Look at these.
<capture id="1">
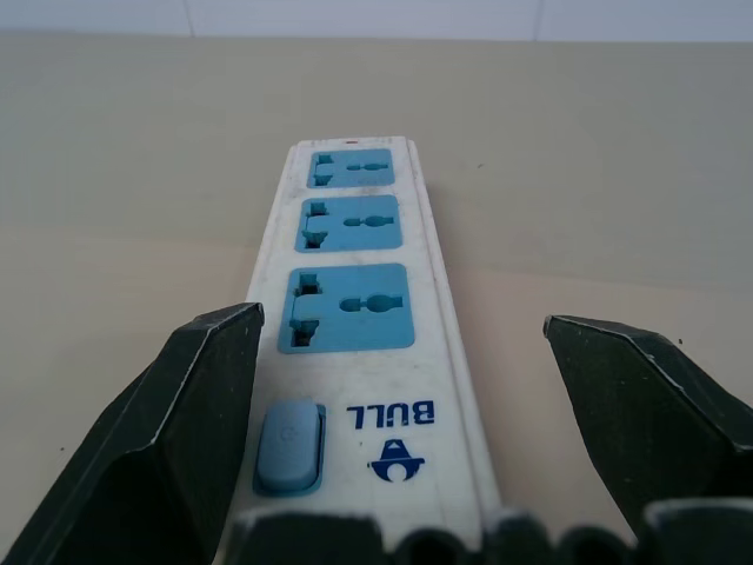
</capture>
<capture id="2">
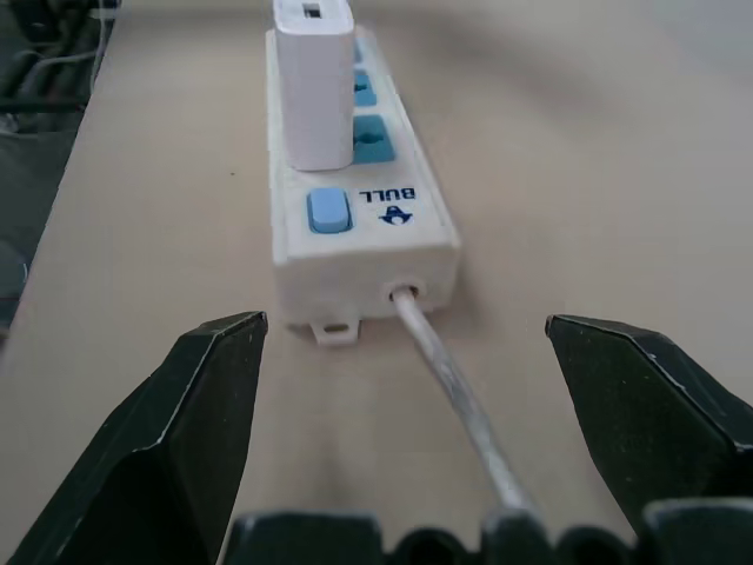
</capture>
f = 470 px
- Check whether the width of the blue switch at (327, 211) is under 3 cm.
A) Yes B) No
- A) Yes
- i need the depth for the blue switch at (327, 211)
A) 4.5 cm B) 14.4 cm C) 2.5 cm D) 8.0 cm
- B) 14.4 cm
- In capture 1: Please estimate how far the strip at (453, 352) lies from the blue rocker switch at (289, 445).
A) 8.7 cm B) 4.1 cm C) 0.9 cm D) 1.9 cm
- B) 4.1 cm
